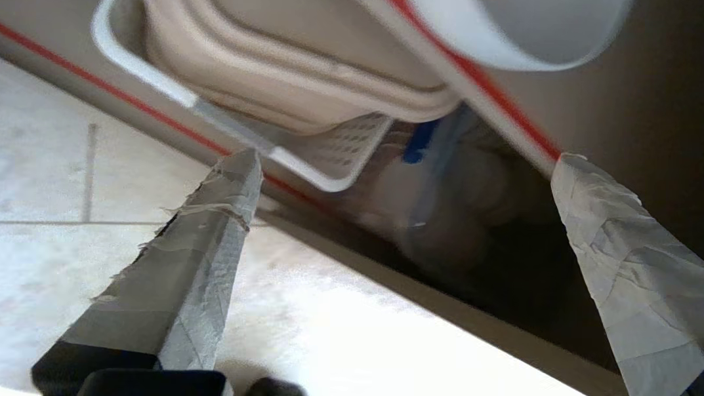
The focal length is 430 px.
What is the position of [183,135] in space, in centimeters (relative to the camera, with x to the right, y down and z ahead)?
(-20.5, -7.7, 52.8)

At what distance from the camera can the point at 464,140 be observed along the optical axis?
0.519 m

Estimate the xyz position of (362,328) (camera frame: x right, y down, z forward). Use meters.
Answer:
(0.022, 0.248, 0.816)

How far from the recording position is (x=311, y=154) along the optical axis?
0.509 m

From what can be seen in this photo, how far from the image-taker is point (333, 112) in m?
0.443

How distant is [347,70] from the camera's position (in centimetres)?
28.3

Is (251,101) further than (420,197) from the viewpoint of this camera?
No

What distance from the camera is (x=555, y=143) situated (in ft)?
0.858

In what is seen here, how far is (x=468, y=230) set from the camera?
523 mm

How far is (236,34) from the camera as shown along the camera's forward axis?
0.251 meters

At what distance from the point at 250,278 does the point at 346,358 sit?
259 mm

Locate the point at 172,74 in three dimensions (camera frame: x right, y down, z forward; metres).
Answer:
(-0.148, -0.103, 0.359)

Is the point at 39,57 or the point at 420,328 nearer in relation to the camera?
the point at 39,57

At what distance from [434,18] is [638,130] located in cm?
24.4

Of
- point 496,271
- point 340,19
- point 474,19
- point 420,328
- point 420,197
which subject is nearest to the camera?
point 474,19

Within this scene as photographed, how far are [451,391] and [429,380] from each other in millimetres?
71

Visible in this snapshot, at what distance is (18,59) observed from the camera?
1.486ft

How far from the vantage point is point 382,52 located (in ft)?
0.945

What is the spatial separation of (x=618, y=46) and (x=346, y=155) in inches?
10.67

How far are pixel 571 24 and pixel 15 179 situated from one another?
2.001 feet

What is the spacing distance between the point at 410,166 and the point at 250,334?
1.326 feet

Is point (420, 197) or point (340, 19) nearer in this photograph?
point (340, 19)

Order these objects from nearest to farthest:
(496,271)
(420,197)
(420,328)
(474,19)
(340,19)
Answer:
(474,19)
(340,19)
(420,197)
(496,271)
(420,328)
